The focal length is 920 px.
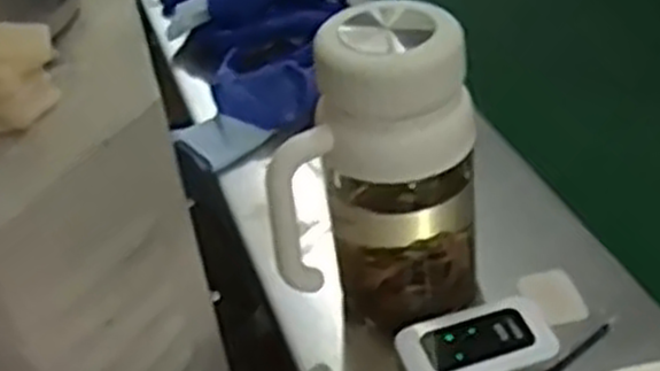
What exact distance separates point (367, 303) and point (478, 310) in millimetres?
79

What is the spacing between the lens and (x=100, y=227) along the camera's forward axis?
1.772 ft

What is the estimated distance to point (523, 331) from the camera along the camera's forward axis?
0.586 meters

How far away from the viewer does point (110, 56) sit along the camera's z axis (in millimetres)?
603

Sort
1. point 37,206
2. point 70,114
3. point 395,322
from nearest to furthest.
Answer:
1. point 37,206
2. point 70,114
3. point 395,322

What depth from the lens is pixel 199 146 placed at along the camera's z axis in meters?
0.815

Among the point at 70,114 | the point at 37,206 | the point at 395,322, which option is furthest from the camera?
the point at 395,322

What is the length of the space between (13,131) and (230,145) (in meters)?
0.286

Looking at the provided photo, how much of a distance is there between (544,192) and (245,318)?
721mm

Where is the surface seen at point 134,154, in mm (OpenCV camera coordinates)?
(-115, -18, 552)

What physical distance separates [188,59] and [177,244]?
16.10 inches

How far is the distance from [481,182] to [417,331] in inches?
5.83

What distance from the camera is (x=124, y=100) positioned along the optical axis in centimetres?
55.5

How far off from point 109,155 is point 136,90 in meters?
0.052

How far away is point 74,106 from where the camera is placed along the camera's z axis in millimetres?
561

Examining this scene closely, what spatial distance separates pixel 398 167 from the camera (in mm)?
542

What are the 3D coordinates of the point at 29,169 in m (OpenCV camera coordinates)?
(-0.163, -0.009, 0.513)

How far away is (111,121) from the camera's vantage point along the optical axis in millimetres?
538

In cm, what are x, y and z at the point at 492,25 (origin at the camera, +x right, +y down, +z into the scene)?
(28.0, -27.4, 156.6)

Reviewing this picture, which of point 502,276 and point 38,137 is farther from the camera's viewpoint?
point 502,276

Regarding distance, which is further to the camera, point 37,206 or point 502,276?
point 502,276

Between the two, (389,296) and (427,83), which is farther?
(389,296)

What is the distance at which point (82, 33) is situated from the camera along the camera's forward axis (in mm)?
637
